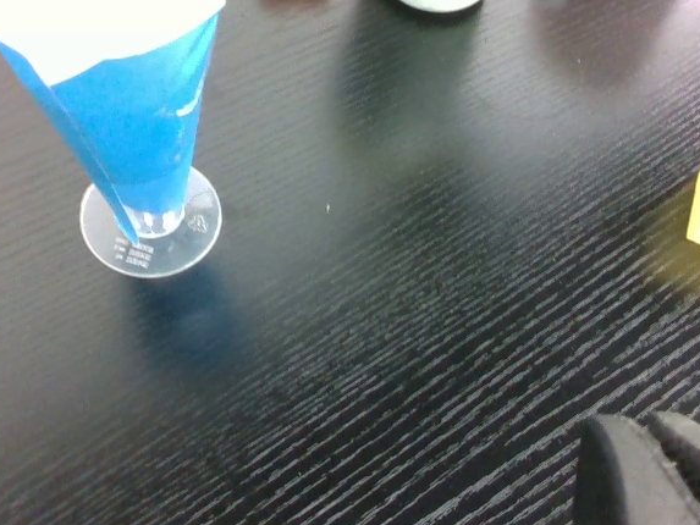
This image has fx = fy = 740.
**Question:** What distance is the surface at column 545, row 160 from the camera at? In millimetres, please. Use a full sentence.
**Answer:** The surface at column 545, row 160 appears at a camera distance of 330 millimetres.

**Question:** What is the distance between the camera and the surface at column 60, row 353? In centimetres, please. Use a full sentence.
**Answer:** The surface at column 60, row 353 lies at roughly 26.2 centimetres from the camera.

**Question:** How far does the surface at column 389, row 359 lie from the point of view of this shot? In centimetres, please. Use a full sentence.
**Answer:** The z-distance from the camera to the surface at column 389, row 359 is 27.7 centimetres.

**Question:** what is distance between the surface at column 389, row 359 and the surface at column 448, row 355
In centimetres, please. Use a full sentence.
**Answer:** The distance of the surface at column 389, row 359 from the surface at column 448, row 355 is about 2.3 centimetres.

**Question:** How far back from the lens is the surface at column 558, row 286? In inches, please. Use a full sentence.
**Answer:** The camera sees the surface at column 558, row 286 at a depth of 11.9 inches.

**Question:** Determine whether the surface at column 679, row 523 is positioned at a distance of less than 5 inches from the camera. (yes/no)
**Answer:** Yes

